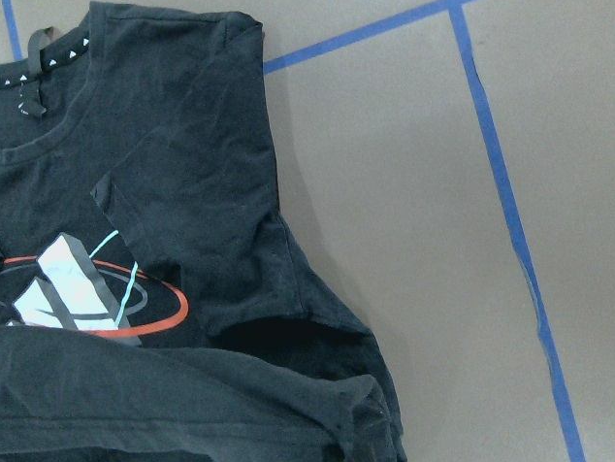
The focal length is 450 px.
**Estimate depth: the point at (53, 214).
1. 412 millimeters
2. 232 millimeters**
1

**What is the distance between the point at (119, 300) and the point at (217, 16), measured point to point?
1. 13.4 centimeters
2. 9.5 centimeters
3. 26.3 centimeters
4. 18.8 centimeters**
3

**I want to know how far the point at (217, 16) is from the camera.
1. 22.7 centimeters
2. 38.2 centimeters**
2

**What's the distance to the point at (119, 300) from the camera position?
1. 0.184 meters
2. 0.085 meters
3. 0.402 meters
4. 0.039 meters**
3

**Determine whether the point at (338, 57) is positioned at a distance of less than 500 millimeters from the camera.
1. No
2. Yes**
2

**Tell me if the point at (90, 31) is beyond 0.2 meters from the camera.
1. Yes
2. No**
1

